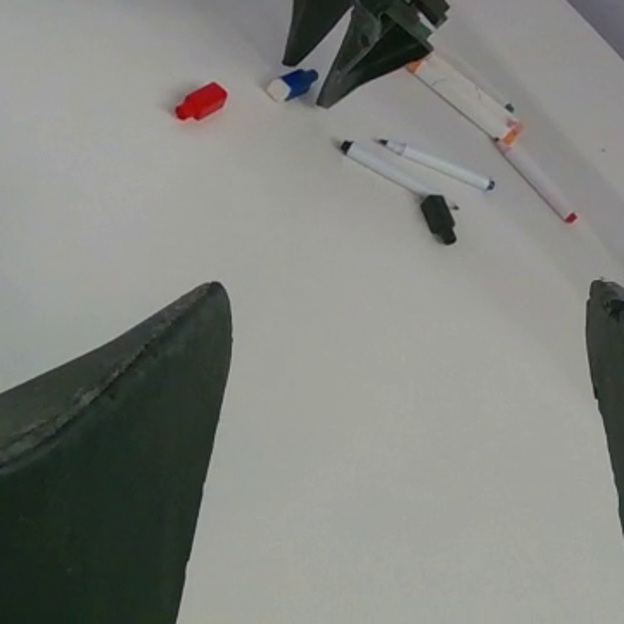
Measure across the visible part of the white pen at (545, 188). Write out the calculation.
Physical span ~ 7.8 cm
Edge pixels: (505, 143), (574, 220)
Span in the image = sqrt((574 - 505)**2 + (220 - 143)**2) = 103 px
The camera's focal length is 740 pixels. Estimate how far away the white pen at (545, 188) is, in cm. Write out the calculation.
Distance = focal length * physical span / span in the image = 740 * 7.8 / 103 = 56.0 cm
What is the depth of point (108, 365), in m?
0.101
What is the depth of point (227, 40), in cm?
49.0
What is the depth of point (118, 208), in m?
0.364
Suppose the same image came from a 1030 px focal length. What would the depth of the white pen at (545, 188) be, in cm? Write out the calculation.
Distance = focal length * physical span / span in the image = 1030 * 7.8 / 103 = 78.0 cm
